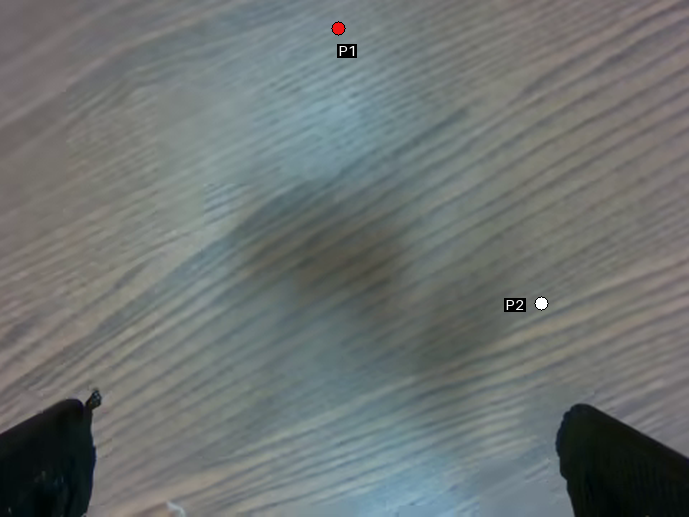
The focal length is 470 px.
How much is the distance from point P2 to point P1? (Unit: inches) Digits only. 7.2
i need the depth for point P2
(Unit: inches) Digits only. 10.1
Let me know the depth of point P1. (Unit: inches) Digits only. 9.3
